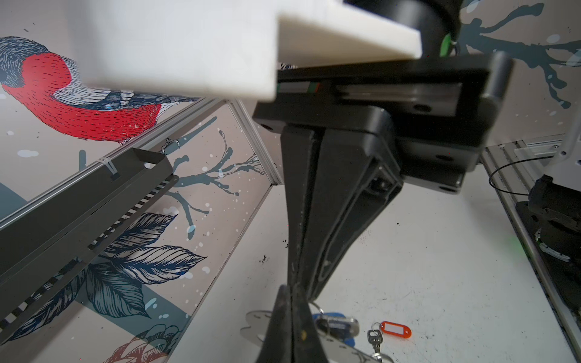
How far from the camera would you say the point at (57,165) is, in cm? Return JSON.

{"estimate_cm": 41.6}

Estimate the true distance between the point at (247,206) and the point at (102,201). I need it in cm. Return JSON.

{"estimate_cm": 46.8}

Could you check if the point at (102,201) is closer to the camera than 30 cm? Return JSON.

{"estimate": false}

